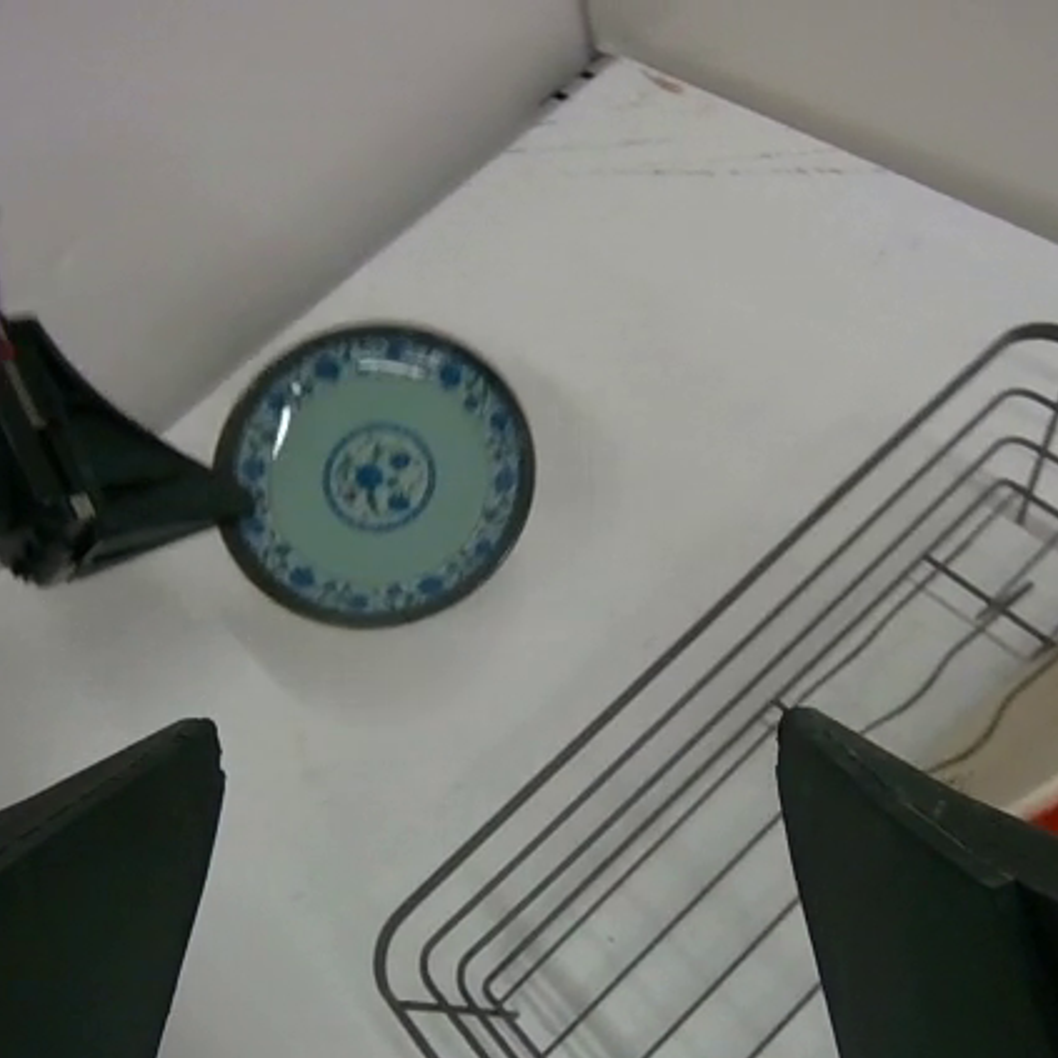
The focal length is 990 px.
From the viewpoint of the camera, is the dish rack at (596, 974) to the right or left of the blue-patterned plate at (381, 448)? right
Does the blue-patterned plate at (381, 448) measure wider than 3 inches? yes
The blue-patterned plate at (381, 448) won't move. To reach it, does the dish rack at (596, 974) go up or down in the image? up
